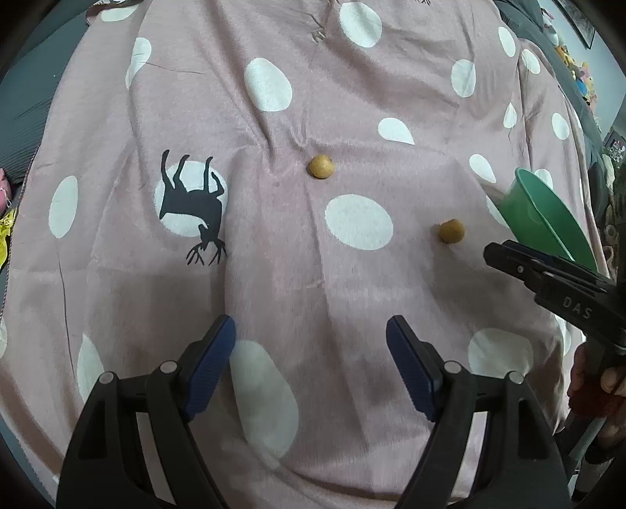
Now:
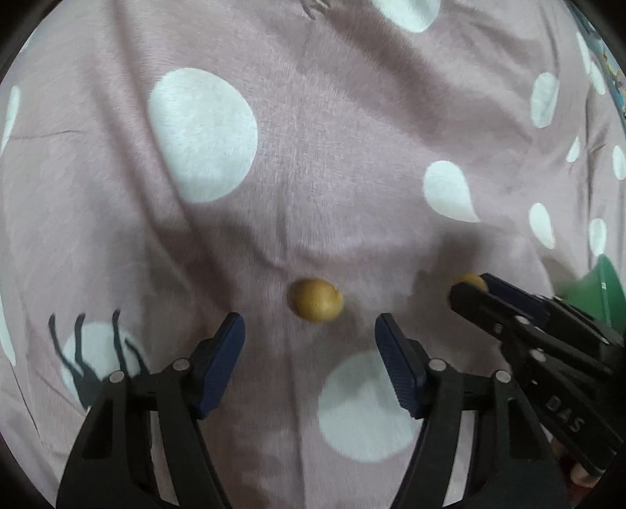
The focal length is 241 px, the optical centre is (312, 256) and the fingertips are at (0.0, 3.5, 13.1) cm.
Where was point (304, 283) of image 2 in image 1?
[314, 157]
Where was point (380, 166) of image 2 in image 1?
[352, 115]
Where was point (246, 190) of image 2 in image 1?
[288, 113]
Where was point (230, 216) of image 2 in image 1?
[281, 120]
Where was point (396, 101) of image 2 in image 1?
[359, 83]
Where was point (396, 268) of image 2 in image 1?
[363, 158]
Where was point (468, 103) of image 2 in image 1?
[401, 82]
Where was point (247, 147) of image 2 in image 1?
[288, 95]
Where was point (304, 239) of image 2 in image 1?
[314, 136]
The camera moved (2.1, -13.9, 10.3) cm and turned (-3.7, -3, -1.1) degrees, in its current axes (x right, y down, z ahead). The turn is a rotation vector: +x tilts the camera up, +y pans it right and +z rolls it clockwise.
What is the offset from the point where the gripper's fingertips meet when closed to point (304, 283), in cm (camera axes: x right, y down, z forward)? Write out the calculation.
Same point in image 1: (314, 157)
Lens distortion: too large to triangulate
Depth ~ 13.7 cm
Right of the camera = (x - centre x) * depth / focal length = (304 - 312) * 13.7 / 241 = -0.5 cm
Down from the camera = (y - centre y) * depth / focal length = (283 - 256) * 13.7 / 241 = 1.5 cm
Offset = (right, down, depth) - fingertips = (-0.5, 1.5, 13.7) - (0.0, 3.5, 13.1) = (-0.5, -2.0, 0.6) cm
Would closing now pinch that exact spot? maybe
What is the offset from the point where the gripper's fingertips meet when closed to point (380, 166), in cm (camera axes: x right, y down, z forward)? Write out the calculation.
Same point in image 1: (352, 115)
Lens distortion: too large to triangulate
Depth ~ 15.4 cm
Right of the camera ~ 4.7 cm
Down from the camera ~ -6.3 cm
Offset = (right, down, depth) - fingertips = (4.7, -6.3, 15.4) - (0.0, 3.5, 13.1) = (4.7, -9.8, 2.3) cm
Would closing now pinch that exact spot? no
